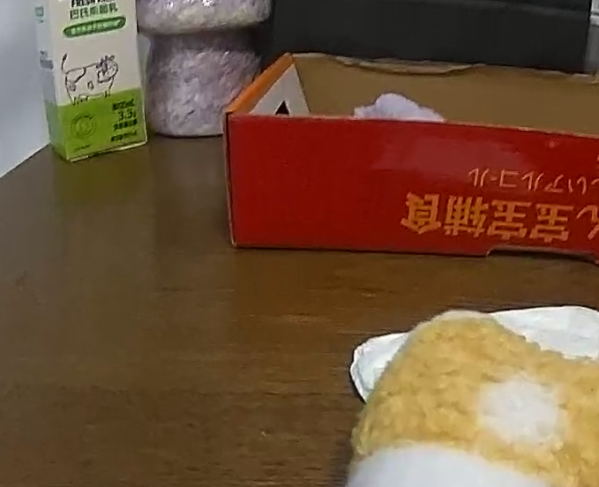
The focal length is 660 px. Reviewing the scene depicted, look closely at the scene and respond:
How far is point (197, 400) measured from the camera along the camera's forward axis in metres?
0.23

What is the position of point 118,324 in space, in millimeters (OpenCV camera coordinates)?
(-80, 33, 282)

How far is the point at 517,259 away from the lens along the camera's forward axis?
12.95 inches

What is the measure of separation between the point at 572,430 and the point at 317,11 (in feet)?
1.47

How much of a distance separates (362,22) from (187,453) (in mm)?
404

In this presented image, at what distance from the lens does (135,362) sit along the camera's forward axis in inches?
9.97

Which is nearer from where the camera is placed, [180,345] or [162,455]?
[162,455]

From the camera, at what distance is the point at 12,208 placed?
16.94 inches

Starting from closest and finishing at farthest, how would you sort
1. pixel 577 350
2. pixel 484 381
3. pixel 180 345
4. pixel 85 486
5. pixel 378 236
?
pixel 484 381 → pixel 85 486 → pixel 577 350 → pixel 180 345 → pixel 378 236

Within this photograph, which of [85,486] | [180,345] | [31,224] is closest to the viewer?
[85,486]

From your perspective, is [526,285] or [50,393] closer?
[50,393]

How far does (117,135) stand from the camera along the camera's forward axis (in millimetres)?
535

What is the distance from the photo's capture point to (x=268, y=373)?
0.798 feet

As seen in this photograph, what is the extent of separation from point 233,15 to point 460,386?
44.5 centimetres

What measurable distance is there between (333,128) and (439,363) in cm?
18.2

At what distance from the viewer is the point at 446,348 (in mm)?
149

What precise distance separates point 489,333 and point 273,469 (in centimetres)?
8.5

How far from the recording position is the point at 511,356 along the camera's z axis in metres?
0.15

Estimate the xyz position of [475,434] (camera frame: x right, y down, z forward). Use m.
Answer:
(0.036, 0.039, 0.129)

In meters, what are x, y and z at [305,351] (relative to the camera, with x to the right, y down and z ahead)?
(0.002, 0.042, 0.256)

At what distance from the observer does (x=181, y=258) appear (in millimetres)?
339

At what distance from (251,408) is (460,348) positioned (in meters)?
0.10
